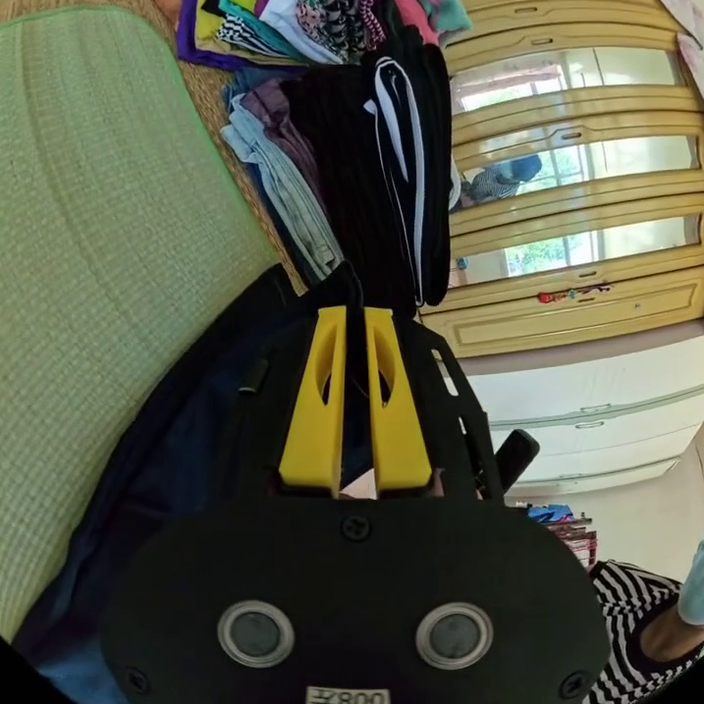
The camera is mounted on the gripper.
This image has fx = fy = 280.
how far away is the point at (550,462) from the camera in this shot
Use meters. ~2.180 meters.
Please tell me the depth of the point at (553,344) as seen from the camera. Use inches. ~57.3 inches.
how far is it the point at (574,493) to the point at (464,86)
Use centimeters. ~396.1 centimeters.
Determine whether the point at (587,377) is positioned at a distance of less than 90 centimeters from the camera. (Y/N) N.
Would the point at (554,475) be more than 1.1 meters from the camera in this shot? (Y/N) Y.
